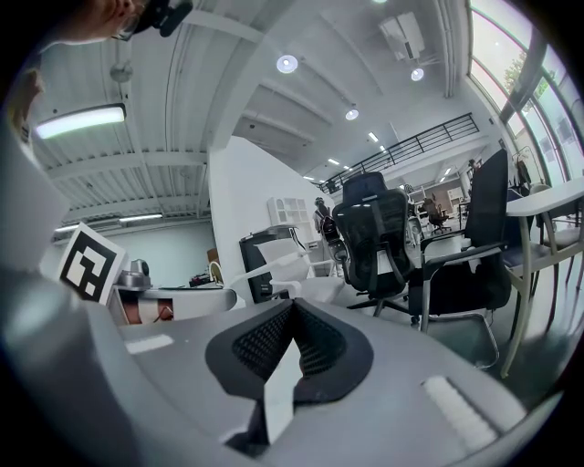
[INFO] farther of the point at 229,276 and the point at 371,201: the point at 229,276
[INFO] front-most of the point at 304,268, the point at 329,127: the point at 304,268
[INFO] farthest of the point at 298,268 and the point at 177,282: the point at 177,282
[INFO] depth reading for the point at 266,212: 2.94 metres
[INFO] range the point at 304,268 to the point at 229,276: 0.88 metres
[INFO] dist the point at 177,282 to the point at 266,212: 3.76 metres
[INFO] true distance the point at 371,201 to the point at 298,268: 0.87 metres
